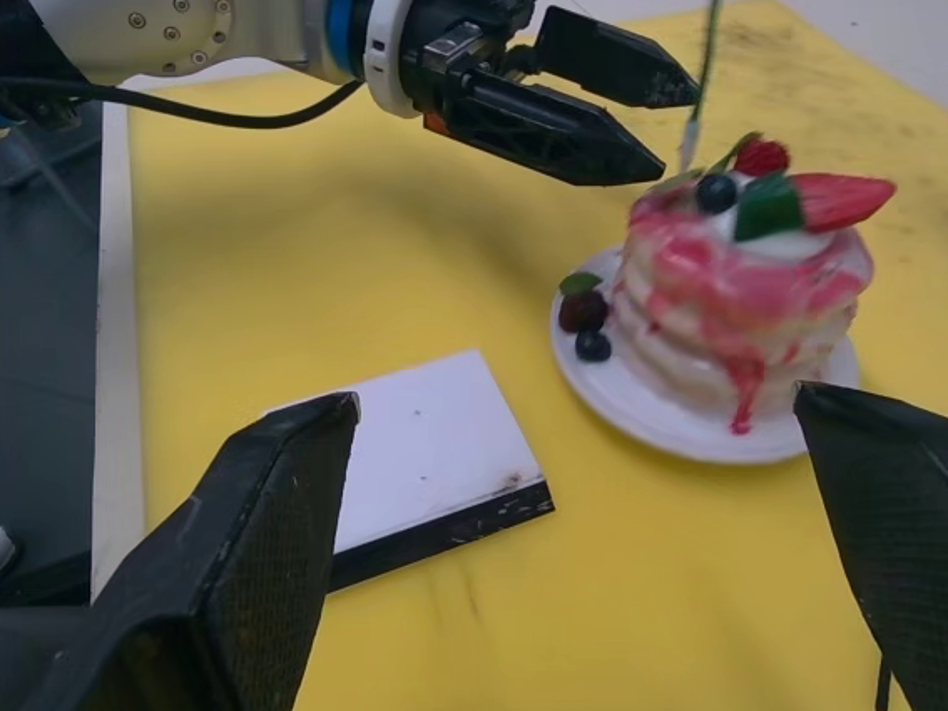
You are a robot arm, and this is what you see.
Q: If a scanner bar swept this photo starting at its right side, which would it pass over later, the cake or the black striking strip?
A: The black striking strip
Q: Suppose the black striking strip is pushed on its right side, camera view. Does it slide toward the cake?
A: No
